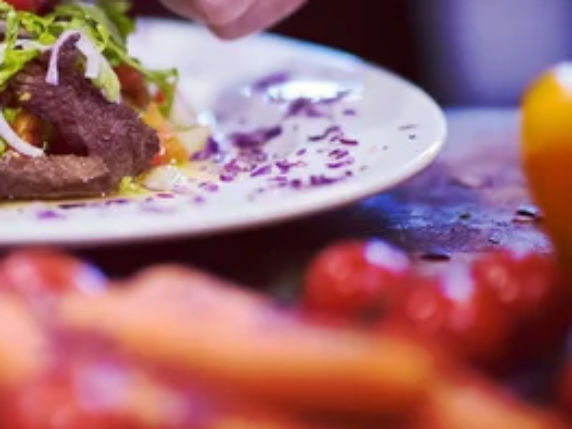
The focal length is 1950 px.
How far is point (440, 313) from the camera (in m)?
0.450
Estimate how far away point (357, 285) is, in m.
0.467
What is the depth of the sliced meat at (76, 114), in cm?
64.1
